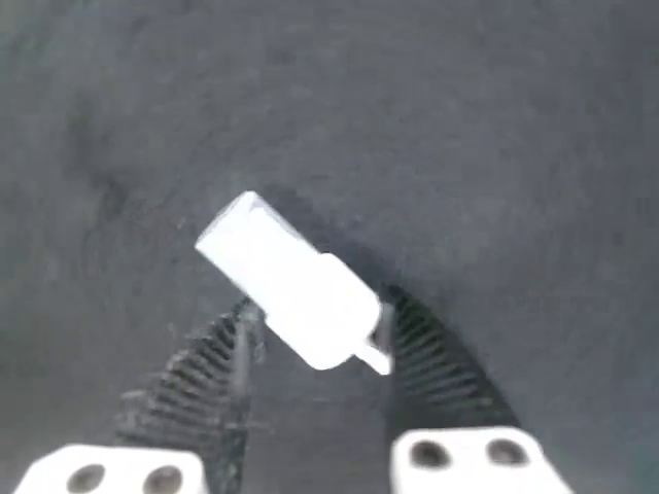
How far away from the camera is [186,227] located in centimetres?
11.0

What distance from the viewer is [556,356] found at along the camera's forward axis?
0.440 ft

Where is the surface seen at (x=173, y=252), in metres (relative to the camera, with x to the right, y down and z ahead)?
(-0.036, 0.003, 0.113)

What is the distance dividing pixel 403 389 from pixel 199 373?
42mm

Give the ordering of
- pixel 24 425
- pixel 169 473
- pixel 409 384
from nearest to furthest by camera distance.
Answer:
1. pixel 169 473
2. pixel 409 384
3. pixel 24 425

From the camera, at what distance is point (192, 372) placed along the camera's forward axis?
98 millimetres

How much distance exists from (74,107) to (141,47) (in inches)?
0.76

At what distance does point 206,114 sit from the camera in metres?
0.098

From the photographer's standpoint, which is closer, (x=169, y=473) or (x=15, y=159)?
(x=169, y=473)

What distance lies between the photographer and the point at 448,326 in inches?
5.00

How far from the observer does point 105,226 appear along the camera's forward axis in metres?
0.109

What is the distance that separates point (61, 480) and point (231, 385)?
0.033 meters

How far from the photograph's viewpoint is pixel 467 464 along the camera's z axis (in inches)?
2.96

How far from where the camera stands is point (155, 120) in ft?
0.322

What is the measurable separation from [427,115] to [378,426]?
0.094 meters

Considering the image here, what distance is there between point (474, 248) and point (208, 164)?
0.219 feet

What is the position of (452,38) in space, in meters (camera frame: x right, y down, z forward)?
(0.026, -0.040, 0.094)

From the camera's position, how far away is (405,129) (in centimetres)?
10.1

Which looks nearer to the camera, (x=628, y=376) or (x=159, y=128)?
(x=159, y=128)

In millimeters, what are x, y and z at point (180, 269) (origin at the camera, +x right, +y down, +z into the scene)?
(-35, 7, 116)

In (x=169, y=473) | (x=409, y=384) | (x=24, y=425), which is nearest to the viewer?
(x=169, y=473)

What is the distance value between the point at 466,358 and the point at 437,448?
1.06 inches

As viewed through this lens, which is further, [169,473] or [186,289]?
[186,289]
